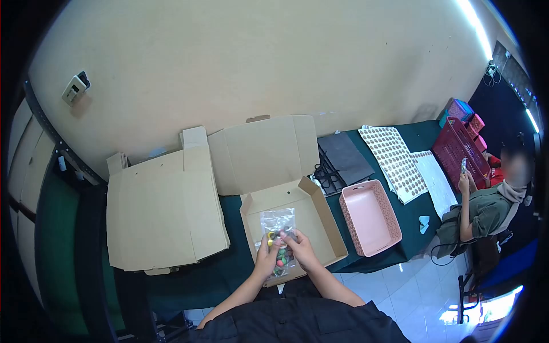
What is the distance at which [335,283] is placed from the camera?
1.227ft

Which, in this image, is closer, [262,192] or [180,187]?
[180,187]

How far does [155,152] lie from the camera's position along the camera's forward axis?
632mm

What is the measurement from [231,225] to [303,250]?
1.199 ft

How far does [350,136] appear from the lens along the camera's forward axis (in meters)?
0.951

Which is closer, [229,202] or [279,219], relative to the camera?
[279,219]

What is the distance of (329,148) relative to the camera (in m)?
0.859

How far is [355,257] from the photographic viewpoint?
646 millimetres

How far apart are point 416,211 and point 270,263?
0.831 meters

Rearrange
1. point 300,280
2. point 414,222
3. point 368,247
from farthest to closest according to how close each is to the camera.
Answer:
point 414,222 > point 368,247 > point 300,280

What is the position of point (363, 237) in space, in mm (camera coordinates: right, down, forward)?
(357, 263, 633)

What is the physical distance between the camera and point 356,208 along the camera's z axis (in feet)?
2.293

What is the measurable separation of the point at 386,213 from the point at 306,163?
0.466 m

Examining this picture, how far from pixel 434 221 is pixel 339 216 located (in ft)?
2.116

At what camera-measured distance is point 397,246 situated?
0.619 metres

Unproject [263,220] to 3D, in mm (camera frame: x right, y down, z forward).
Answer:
(-39, 123, 456)

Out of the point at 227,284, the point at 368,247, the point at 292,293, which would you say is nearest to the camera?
the point at 292,293

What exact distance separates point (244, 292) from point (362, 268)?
57.8cm

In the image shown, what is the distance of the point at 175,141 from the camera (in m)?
0.646

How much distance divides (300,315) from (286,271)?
0.376 m

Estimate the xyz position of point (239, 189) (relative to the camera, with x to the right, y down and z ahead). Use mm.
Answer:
(-167, 65, 754)

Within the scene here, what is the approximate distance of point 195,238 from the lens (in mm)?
431

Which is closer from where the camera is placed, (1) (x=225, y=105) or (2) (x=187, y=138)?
(2) (x=187, y=138)
